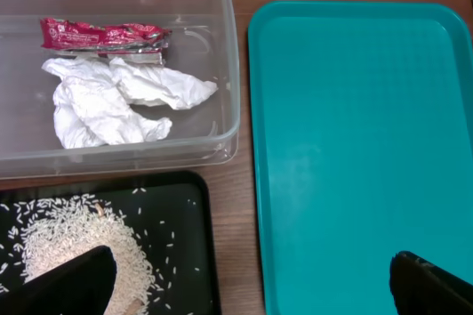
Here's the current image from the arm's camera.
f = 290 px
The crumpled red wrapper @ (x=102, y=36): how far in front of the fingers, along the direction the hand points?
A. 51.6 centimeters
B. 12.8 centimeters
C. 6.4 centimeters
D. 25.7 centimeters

D.

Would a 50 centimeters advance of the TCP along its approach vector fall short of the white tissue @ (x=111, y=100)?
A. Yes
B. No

B.

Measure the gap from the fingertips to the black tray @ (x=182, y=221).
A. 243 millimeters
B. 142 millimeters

A.

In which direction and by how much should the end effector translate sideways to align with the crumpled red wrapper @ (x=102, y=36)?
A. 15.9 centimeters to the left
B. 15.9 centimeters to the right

A.

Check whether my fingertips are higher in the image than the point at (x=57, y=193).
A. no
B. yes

A.

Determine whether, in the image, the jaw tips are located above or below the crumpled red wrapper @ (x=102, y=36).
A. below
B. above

A.

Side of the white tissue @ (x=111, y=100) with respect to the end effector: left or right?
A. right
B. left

B.

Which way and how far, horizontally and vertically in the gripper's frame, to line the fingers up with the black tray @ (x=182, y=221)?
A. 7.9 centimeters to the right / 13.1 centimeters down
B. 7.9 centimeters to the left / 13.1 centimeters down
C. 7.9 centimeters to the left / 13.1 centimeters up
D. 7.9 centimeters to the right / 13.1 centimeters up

B.

